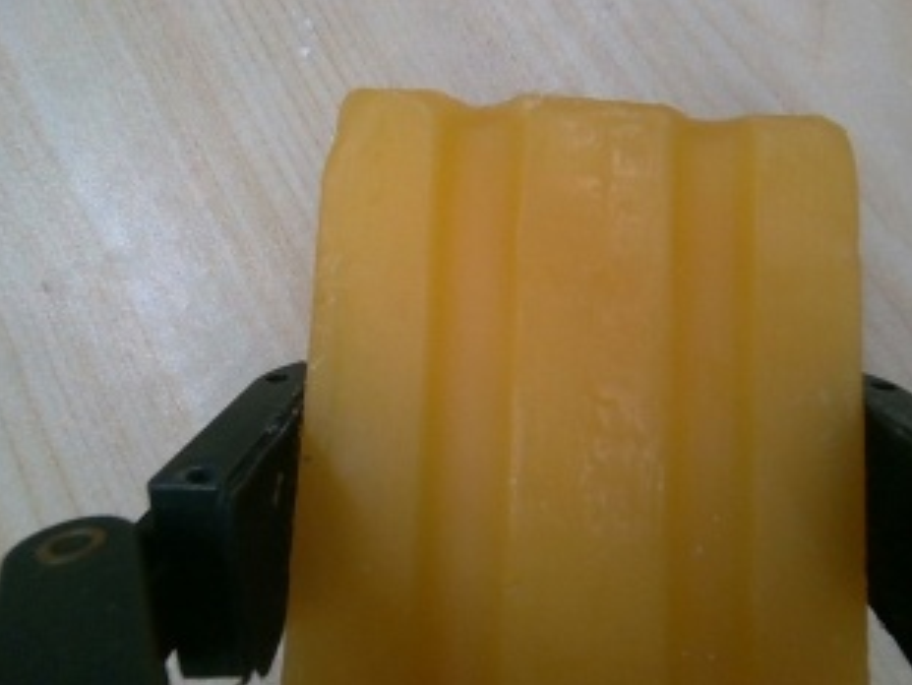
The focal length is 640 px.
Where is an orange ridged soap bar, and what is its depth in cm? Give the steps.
Location: (588, 290)
Opposite edges: (305, 395), (863, 395)
Span in pixels = 863 - 305 = 558 px
True span ~ 6.4 cm
Depth = focal length * true span / span in pixels = 640 * 6.4 / 558 = 7.3 cm
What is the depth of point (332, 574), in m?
0.07
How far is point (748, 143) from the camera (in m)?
0.08
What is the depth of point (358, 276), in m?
0.07
